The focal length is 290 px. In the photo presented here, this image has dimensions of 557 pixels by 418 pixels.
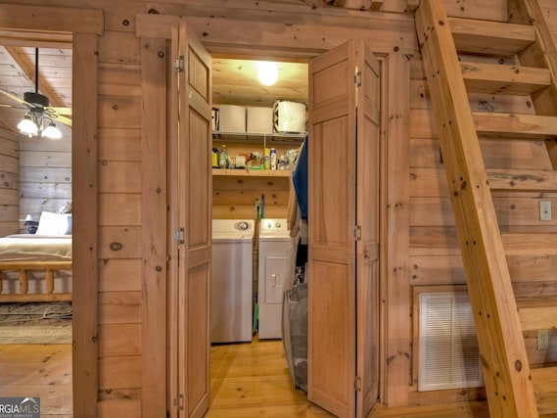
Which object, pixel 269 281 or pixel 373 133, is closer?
pixel 373 133

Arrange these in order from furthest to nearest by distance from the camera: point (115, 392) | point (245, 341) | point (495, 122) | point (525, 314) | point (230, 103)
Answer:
point (230, 103) > point (245, 341) > point (115, 392) > point (495, 122) > point (525, 314)

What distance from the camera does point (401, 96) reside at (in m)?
1.59

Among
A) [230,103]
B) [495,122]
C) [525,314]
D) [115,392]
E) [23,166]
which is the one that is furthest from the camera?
[23,166]

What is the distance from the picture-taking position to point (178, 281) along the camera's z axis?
1.29 m

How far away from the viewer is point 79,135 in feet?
4.94

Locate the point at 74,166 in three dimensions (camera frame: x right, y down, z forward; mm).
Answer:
(-1026, -213, 1510)

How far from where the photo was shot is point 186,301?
1.29 metres

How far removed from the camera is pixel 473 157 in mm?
1073

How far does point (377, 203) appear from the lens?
5.19 feet

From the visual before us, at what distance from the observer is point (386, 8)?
160cm

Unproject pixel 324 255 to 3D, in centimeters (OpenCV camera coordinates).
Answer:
(25, 25, 154)

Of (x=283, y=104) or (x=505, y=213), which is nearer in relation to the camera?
(x=505, y=213)

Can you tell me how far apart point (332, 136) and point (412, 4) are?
0.85m

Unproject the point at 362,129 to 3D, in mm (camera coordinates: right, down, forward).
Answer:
(411, -385, 1385)

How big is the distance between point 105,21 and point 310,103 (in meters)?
1.14

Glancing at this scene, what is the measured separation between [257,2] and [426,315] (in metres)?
1.96

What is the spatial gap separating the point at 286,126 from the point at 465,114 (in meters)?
1.76

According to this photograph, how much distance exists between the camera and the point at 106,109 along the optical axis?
60.3 inches

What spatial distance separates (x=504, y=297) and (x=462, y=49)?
4.56 feet

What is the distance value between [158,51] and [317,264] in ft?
4.60

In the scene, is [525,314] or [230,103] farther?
[230,103]

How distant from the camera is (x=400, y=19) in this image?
1606 millimetres
